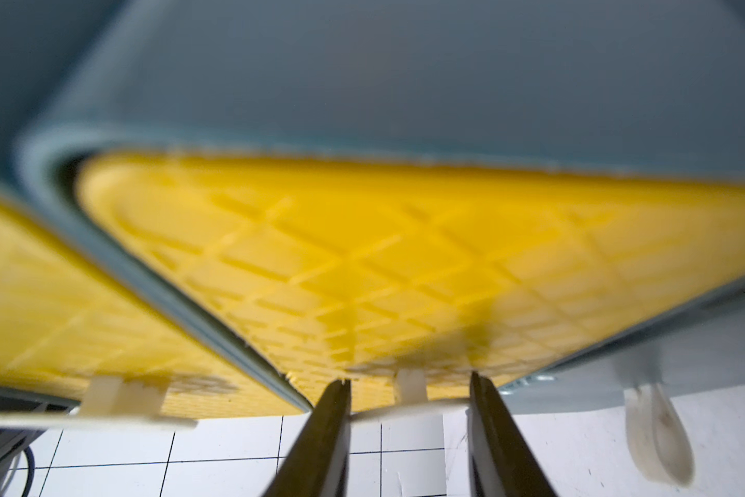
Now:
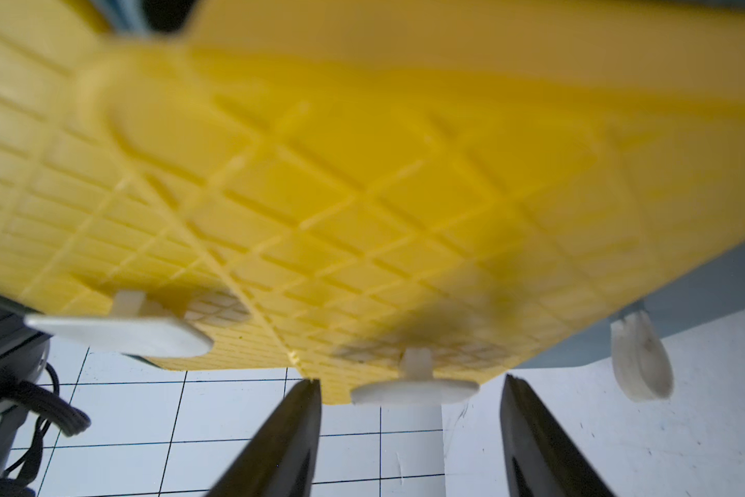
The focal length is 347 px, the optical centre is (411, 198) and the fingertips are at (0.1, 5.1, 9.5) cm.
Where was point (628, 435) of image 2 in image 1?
[642, 491]
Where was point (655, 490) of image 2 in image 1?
out of view
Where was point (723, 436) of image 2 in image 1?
out of view
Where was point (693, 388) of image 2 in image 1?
[711, 452]
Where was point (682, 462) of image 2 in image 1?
out of view
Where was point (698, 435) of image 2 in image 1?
out of view
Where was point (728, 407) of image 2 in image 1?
out of view
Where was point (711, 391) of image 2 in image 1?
[733, 459]
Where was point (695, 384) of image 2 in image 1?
[713, 448]
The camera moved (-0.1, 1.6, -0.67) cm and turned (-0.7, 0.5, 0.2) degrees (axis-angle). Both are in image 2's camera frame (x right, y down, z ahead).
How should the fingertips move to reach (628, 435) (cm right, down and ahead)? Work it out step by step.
Same point in image 1: (642, 491)
Lens distortion: small
Corrected for the turn = (642, 491) rotated by (0.7, -0.5, -0.2) degrees = (636, 481)
Parallax in y = 481 - 435 = 46 px
Pixels from centre = 481 - 198 = 283 px
Depth = (focal length * move down - pixels from centre * move ahead) / parallax = (347 * 1.6 - 283 * (-0.67)) / 46 = (555.2 - (-189.61)) / 46 = 744.81 / 46 = 16.2 cm
Right of the camera ~ 10.2 cm
Down from the camera ~ 10.3 cm
From the fingertips = (right, down, depth) - fingertips = (10.2, 10.3, 16.2) - (0.1, 5.1, 9.5) = (10.1, 5.2, 6.7) cm
Would the fingertips close on that exact spot? no
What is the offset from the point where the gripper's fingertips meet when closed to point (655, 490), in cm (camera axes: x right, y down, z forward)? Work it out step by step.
Same point in image 1: out of view, so can't triangulate
Depth by eye ~ 15.3 cm
Right of the camera ~ 10.8 cm
Down from the camera ~ 12.0 cm
From the fingertips = (right, down, depth) - fingertips = (10.8, 12.0, 15.3) - (0.1, 5.1, 9.5) = (10.7, 6.9, 5.8) cm
Would the fingertips close on that exact spot? no
